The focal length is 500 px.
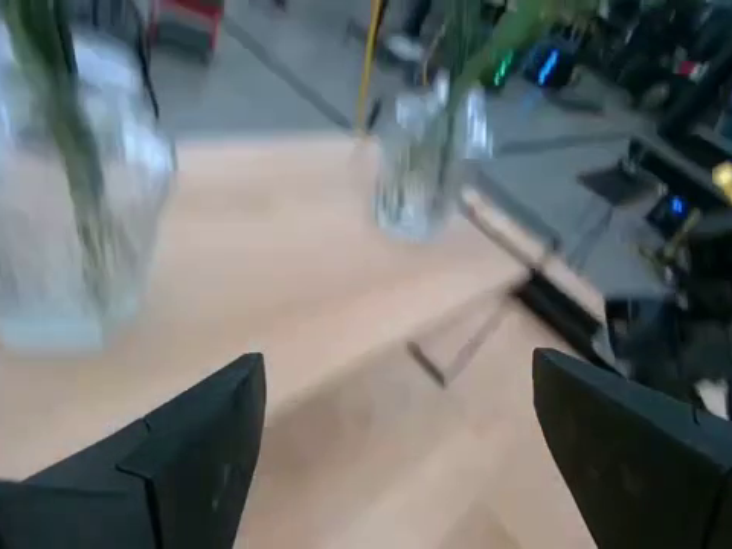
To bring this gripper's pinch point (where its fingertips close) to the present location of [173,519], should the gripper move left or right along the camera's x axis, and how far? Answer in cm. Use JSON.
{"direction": "left", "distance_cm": 3.2}

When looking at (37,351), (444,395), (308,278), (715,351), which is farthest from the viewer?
(444,395)

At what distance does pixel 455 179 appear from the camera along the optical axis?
31.3 cm

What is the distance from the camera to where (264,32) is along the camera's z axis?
12.315 ft

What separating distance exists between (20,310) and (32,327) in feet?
0.033

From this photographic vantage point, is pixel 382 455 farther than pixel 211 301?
Yes

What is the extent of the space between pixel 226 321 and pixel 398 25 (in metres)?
4.910

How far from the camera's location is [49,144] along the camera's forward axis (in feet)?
0.481

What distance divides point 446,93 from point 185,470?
10.83 inches

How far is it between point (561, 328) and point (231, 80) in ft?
9.130

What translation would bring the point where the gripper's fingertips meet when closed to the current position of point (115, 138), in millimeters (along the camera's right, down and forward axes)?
(-89, -65, 50)

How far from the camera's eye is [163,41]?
9.547 feet

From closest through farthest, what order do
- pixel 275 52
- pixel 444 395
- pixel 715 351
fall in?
1. pixel 715 351
2. pixel 444 395
3. pixel 275 52

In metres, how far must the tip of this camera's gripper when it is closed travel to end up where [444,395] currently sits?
0.370

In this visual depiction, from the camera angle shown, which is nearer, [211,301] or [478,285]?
[211,301]

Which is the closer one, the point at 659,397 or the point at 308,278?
the point at 659,397

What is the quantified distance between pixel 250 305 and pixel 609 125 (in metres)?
5.314

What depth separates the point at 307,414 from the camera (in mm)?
387

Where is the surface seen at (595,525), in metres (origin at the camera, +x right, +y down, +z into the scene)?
(0.039, 0.043, 0.085)

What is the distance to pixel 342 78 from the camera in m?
3.595

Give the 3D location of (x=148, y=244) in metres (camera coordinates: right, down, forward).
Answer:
(-0.084, -0.011, 0.188)

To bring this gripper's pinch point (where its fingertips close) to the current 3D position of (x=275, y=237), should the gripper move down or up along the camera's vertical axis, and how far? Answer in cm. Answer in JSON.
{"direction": "up", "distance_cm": 4.2}

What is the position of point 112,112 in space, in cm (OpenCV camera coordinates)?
(-8.3, -5.3, 15.7)

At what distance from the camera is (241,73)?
3010 mm

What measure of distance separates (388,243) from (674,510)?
0.271m

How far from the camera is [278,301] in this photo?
25.0 centimetres

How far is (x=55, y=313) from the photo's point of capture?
18.4 centimetres
